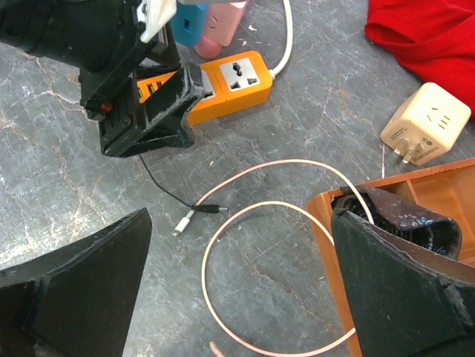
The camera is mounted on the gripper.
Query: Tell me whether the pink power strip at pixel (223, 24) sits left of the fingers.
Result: Yep
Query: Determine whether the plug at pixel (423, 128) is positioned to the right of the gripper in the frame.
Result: Yep
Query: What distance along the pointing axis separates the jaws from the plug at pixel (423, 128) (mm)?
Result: 153 mm or so.
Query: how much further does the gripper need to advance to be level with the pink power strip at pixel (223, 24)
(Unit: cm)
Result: 23.6 cm.
